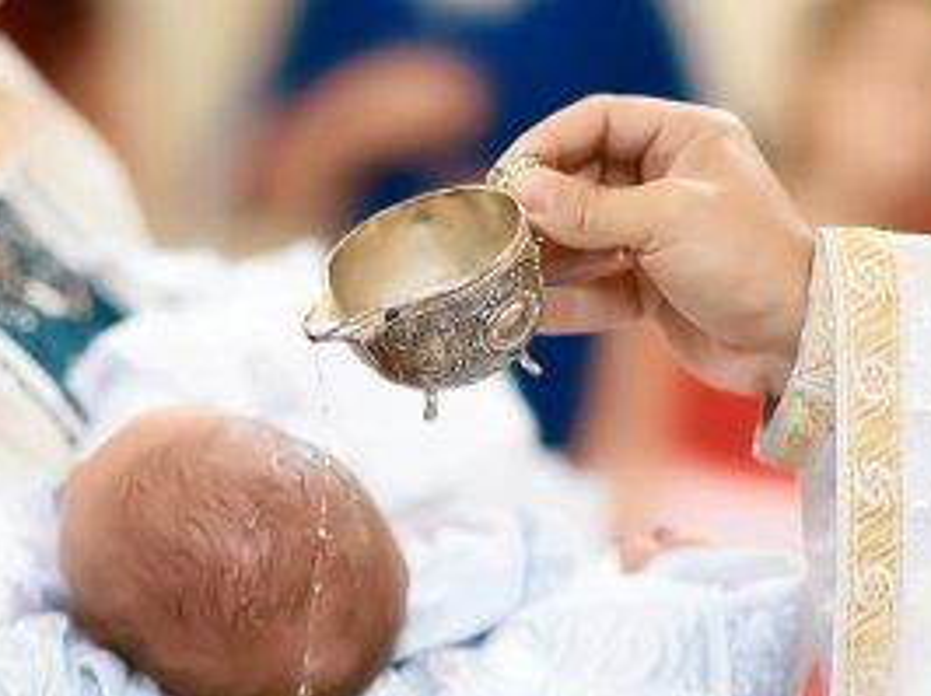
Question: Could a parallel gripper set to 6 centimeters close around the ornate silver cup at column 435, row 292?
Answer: No.

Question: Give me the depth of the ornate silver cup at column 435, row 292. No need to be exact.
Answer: About 134 centimeters.

